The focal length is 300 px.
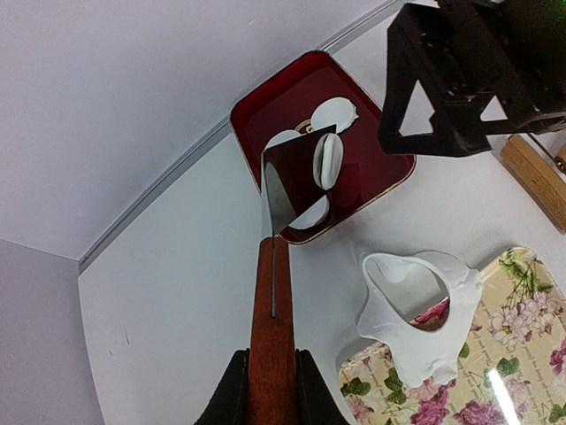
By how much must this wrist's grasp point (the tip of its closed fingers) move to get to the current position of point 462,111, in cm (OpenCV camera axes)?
(7.4, -9.0, 0.6)

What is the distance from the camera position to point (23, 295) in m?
0.430

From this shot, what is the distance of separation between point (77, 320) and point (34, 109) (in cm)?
43.2

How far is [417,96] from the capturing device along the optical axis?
1.004 feet

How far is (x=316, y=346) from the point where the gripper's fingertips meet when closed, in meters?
0.209

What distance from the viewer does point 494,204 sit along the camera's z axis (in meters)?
0.234

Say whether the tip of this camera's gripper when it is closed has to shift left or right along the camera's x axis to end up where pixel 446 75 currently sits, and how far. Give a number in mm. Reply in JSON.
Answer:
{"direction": "right", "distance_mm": 65}

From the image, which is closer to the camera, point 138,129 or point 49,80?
point 49,80

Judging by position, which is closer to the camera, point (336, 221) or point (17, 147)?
point (336, 221)

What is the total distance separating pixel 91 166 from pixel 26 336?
1.138 feet

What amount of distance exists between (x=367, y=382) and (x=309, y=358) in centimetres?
21.5

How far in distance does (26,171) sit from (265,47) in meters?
0.429

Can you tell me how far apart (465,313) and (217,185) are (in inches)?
13.29

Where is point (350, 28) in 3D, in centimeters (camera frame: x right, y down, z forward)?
(11.4, -27.2, 39.4)

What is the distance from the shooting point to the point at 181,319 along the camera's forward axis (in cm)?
37.4

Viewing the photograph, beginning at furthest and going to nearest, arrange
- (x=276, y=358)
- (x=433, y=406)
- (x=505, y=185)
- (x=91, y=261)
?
(x=91, y=261) > (x=505, y=185) > (x=433, y=406) > (x=276, y=358)

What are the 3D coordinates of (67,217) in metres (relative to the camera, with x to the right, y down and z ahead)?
(-0.405, 0.019, 0.491)

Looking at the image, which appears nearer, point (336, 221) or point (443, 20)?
point (443, 20)

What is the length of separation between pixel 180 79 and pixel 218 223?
0.213 metres

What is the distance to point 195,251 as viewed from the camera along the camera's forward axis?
39.7cm

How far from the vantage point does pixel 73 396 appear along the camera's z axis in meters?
0.395

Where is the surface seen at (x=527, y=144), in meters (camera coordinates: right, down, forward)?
(0.234, -0.058, 0.207)

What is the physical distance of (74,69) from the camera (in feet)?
0.988

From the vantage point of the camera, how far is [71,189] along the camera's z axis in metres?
0.449

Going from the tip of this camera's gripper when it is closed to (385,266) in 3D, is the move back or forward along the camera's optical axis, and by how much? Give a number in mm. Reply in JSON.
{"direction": "forward", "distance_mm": 171}

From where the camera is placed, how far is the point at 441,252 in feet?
0.800

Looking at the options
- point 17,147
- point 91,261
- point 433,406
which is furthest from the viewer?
point 91,261
